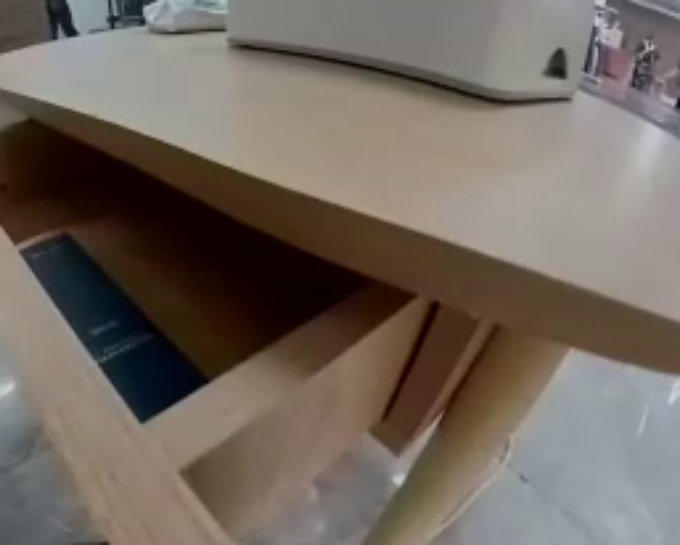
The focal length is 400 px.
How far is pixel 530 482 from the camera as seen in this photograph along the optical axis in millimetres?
560

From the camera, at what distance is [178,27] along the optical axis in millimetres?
492

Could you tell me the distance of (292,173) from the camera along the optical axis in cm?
11.0

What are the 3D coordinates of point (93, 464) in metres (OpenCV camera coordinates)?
(-0.054, 0.043, 0.071)

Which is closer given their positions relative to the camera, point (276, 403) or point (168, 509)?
point (168, 509)

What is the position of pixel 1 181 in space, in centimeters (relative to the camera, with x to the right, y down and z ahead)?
(-27.1, -9.1, 25.6)

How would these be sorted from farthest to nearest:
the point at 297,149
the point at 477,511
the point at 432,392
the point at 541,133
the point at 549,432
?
the point at 549,432, the point at 477,511, the point at 541,133, the point at 432,392, the point at 297,149

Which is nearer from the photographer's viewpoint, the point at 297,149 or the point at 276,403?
the point at 276,403

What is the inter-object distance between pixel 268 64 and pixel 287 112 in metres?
0.133

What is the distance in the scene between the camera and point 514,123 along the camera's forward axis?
208mm

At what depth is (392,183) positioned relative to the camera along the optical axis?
114 millimetres

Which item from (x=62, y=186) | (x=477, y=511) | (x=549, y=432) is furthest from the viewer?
(x=549, y=432)

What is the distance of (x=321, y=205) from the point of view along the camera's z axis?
100 millimetres

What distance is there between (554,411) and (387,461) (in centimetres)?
33.8

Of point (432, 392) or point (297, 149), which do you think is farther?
point (432, 392)

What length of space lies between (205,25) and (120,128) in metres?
0.475

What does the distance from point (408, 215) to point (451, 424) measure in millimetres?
135

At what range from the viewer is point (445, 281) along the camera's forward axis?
9.8 centimetres

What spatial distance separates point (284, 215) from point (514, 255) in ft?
0.184

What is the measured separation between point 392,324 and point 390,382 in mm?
36

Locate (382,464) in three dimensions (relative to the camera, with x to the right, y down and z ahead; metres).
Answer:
(0.071, 0.262, 0.536)

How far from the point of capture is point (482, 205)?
114 mm

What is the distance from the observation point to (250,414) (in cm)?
10.0
